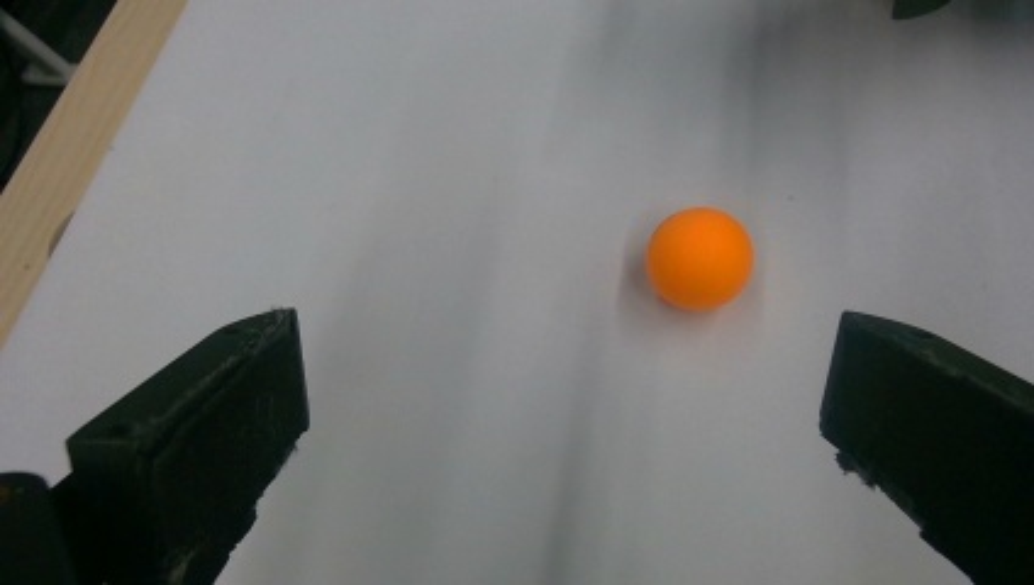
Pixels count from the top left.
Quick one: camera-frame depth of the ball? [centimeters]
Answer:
19.2
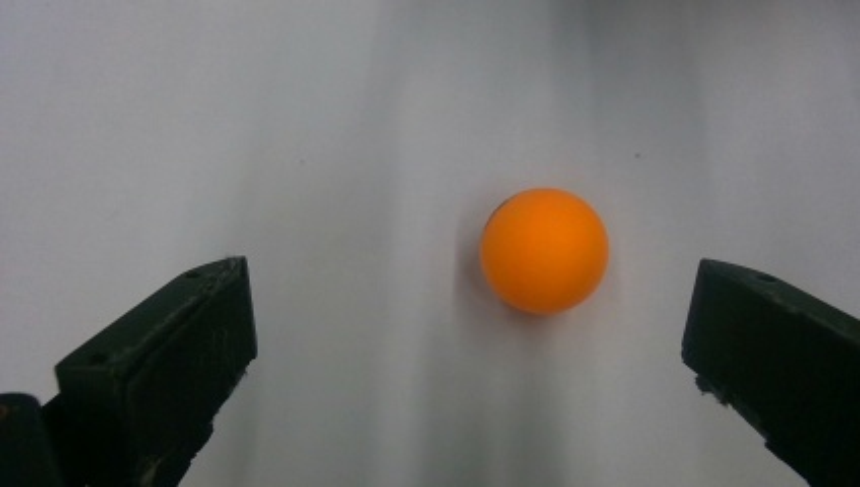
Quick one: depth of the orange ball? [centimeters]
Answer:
12.6
